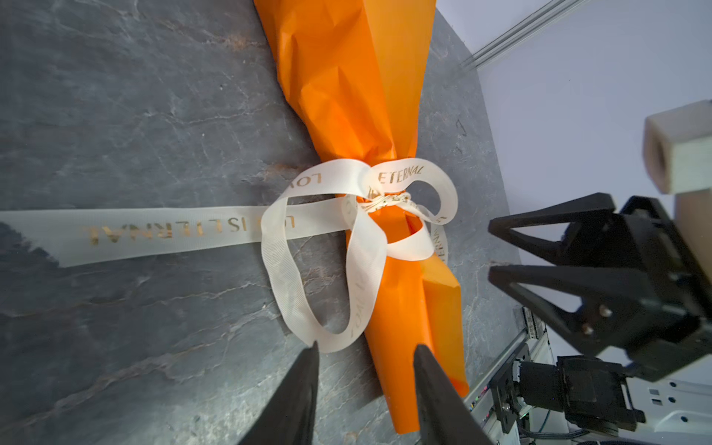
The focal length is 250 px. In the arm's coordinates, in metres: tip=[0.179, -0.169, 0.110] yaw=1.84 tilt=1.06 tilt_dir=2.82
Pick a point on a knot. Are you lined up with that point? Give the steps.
Knot: at (382, 201)
Where the gripper would land if lowered straight down: (247, 344)
Error right in the image ≈ 0.071 m
Error up in the image ≈ 0.097 m
Image right, in the arm's axes = (cos(yaw), sin(yaw)) = (cos(1.84), sin(1.84)) = (-0.266, 0.964)
Image up, in the arm's axes = (-sin(yaw), cos(yaw)) = (-0.964, -0.266)
Move = error right · image right + error up · image up = 0.071 · (-0.266, 0.964) + 0.097 · (-0.964, -0.266) = (-0.112, 0.043) m
Target = tip + move = (0.179, -0.169) + (-0.112, 0.043) = (0.067, -0.126) m
Length of the move = √((-0.112)² + 0.043²) = 0.120 m
Lined up (within 0.02 m)? 0.120 ≥ 0.02, so no
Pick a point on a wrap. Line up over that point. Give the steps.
Wrap: at (349, 48)
Where the gripper would land if lowered straight down: (247, 344)
Error right in the image ≈ 0.016 m
Error up in the image ≈ 0.190 m
Image right, in the arm's axes = (cos(yaw), sin(yaw)) = (cos(1.84), sin(1.84)) = (-0.266, 0.964)
Image up, in the arm's axes = (-sin(yaw), cos(yaw)) = (-0.964, -0.266)
Move = error right · image right + error up · image up = 0.016 · (-0.266, 0.964) + 0.190 · (-0.964, -0.266) = (-0.187, -0.035) m
Target = tip + move = (0.179, -0.169) + (-0.187, -0.035) = (-0.008, -0.204) m
Length of the move = √((-0.187)² + (-0.035)²) = 0.190 m
Lined up before moving (within 0.02 m)? 0.190 ≥ 0.02, so no
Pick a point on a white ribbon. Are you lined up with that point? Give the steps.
White ribbon: at (82, 237)
Where the gripper would land if lowered straight down: (247, 344)
Error right in the image ≈ -0.086 m
Error up in the image ≈ 0.050 m
Image right, in the arm's axes = (cos(yaw), sin(yaw)) = (cos(1.84), sin(1.84)) = (-0.266, 0.964)
Image up, in the arm's axes = (-sin(yaw), cos(yaw)) = (-0.964, -0.266)
Move = error right · image right + error up · image up = -0.086 · (-0.266, 0.964) + 0.050 · (-0.964, -0.266) = (-0.025, -0.096) m
Target = tip + move = (0.179, -0.169) + (-0.025, -0.096) = (0.154, -0.265) m
Length of the move = √((-0.025)² + (-0.096)²) = 0.099 m
Lined up (within 0.02 m)? 0.099 ≥ 0.02, so no
